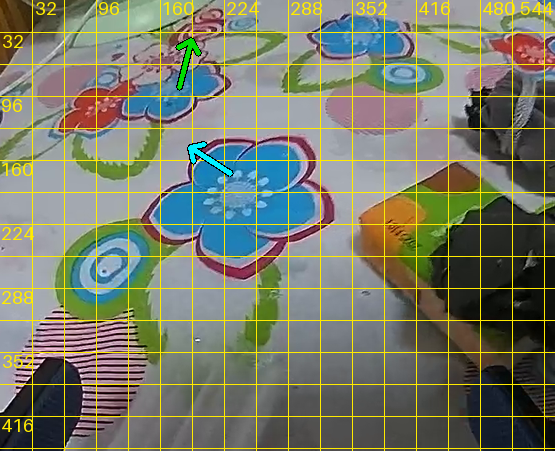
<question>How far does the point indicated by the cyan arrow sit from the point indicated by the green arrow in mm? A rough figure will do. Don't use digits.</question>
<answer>one hundred fifty-six millimetres</answer>
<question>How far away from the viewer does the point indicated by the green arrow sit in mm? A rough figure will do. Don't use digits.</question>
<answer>three hundred seventy-one millimetres</answer>
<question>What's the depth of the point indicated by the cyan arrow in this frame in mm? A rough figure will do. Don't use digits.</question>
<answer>two hundred sixty millimetres</answer>
